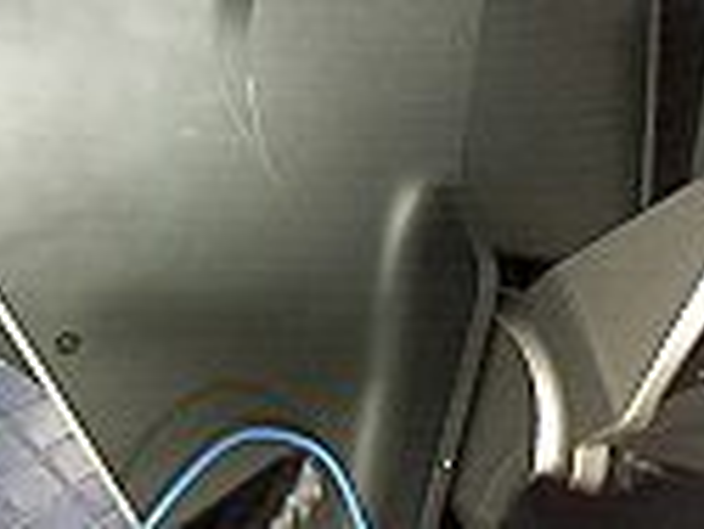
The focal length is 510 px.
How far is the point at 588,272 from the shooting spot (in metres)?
0.217

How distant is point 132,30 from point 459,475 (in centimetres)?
25.6

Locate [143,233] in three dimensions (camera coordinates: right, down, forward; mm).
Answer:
(-89, -13, 220)

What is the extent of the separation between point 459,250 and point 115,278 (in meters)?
0.156

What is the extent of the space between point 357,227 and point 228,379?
0.317 ft

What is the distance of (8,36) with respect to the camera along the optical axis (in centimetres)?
19.8

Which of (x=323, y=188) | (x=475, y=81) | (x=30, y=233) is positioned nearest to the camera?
(x=30, y=233)

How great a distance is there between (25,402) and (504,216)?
19.03 inches

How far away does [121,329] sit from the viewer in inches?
8.64

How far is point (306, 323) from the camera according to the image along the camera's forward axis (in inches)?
9.81

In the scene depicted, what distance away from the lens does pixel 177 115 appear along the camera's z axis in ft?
0.729

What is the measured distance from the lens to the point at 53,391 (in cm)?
20.8

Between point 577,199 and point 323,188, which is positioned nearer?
point 323,188

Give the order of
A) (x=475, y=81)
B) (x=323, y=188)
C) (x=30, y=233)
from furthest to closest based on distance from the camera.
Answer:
(x=475, y=81) > (x=323, y=188) > (x=30, y=233)

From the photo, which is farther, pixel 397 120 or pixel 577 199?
pixel 577 199

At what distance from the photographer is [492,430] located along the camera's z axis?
0.239 metres

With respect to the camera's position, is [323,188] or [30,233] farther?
[323,188]

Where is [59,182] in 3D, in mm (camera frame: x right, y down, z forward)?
(-117, -33, 206)

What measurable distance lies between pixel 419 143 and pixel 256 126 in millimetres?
85

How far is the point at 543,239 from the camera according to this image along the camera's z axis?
0.335 m

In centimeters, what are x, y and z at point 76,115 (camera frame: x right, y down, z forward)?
(-11.0, -6.0, 20.8)

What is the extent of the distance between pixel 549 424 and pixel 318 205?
5.70 inches

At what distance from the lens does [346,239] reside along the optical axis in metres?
0.254
